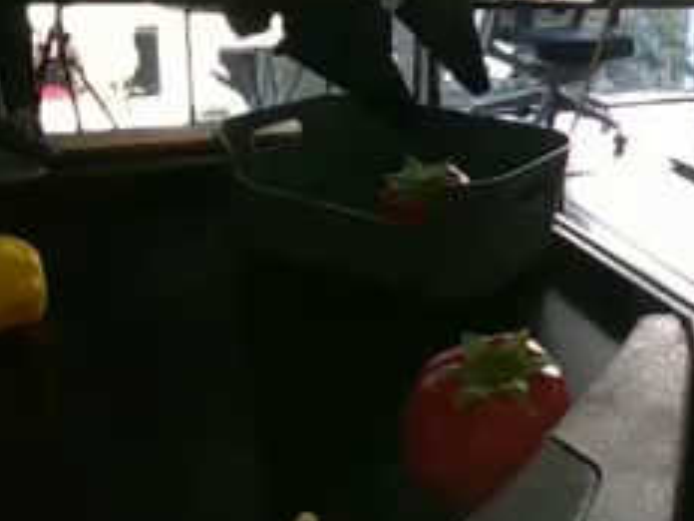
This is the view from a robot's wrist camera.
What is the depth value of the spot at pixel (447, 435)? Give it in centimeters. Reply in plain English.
The distance from the camera to the spot at pixel (447, 435) is 36.3 centimeters.
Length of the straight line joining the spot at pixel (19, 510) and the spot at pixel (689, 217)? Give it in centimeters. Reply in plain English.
distance from the spot at pixel (19, 510) to the spot at pixel (689, 217) is roughly 304.6 centimeters
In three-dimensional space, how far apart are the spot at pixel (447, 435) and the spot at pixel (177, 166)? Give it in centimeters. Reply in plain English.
The Euclidean distance from the spot at pixel (447, 435) to the spot at pixel (177, 166) measures 46.7 centimeters.
